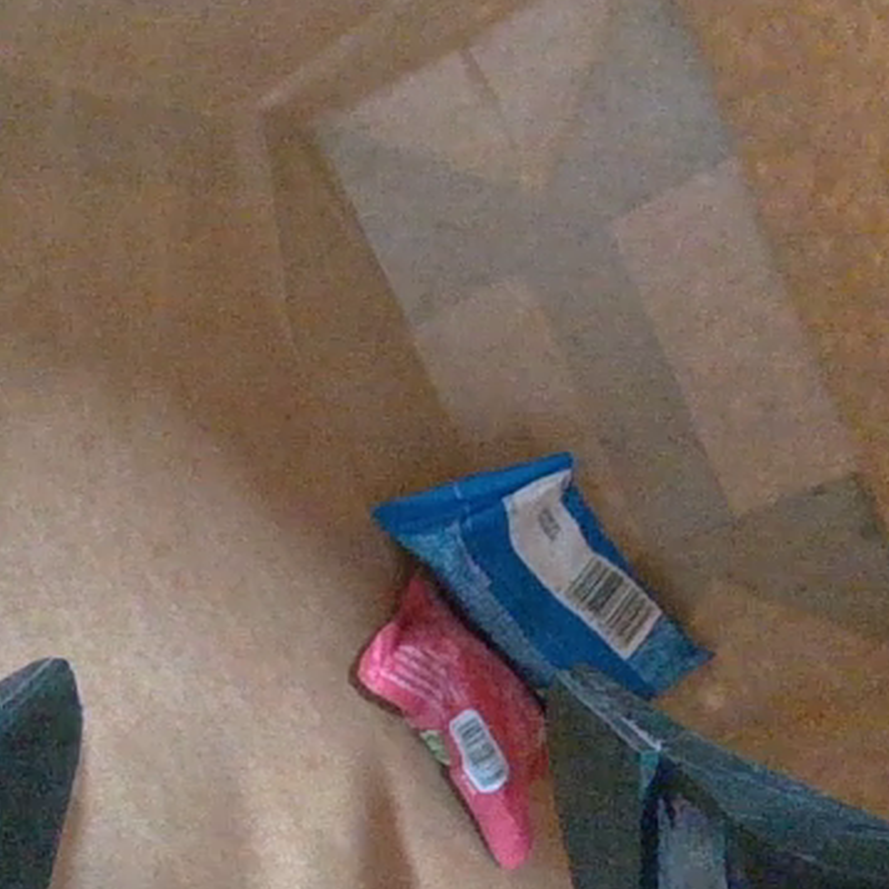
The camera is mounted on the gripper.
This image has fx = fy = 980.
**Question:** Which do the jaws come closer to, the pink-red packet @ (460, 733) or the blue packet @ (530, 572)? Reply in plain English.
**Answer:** The pink-red packet is nearest.

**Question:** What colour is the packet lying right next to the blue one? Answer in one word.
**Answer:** Pink

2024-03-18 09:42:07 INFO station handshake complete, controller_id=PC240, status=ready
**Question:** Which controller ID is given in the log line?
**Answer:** PC240

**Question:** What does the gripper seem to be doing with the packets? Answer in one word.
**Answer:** Picking

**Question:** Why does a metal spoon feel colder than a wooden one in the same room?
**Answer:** Metal conducts heat away from your hand faster than wood does.

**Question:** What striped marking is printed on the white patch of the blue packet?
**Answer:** a black barcode

